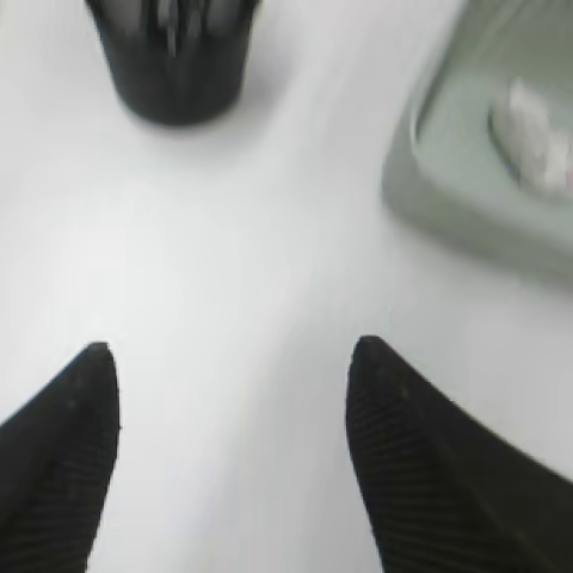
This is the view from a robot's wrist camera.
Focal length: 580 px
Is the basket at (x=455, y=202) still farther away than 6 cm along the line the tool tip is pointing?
Yes.

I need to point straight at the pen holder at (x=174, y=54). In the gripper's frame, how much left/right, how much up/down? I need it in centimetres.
2.4 cm left; 5.0 cm up.

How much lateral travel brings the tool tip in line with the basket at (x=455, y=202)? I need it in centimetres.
9.9 cm right.

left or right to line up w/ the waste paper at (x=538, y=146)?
Right.

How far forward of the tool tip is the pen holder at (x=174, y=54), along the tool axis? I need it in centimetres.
About 18.3 cm.

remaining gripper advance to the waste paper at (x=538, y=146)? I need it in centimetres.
About 21.7 cm.

